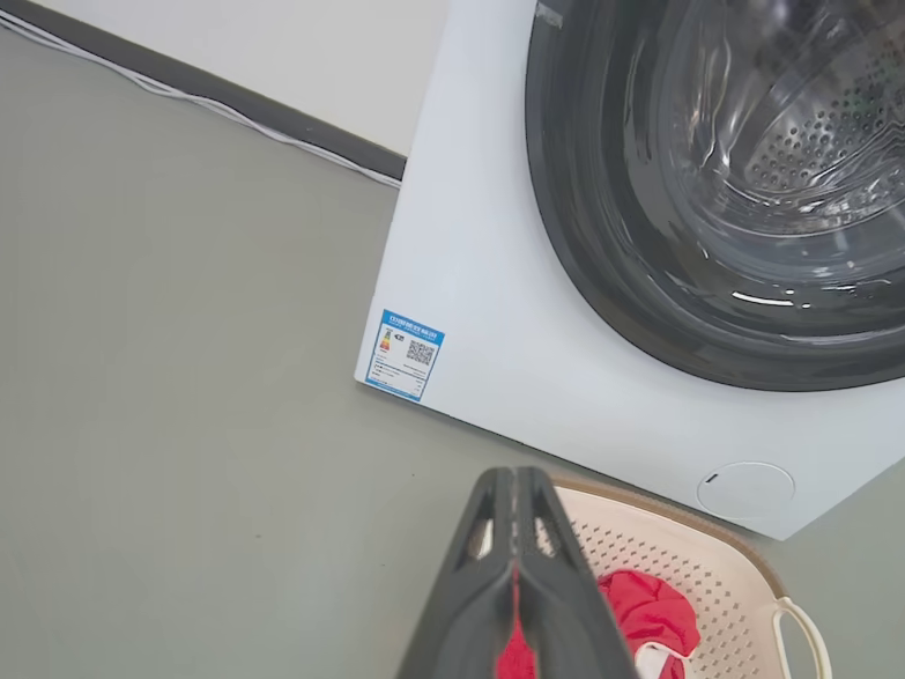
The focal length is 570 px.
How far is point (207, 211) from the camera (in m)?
0.82
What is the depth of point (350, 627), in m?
0.50
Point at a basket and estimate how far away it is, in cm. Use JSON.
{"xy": [644, 536], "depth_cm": 55.4}
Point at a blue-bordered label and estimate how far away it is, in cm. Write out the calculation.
Position in the image: (408, 342)
Endpoints: (373, 345), (433, 368)
Size in pixels = √((433 − 373)² + (368 − 345)²) = 64 px
Physical size ≈ 6.8 cm
Distance = focal length × physical size / size in pixels = 570 × 6.8 / 64 = 60.6 cm
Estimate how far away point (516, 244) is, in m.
0.51
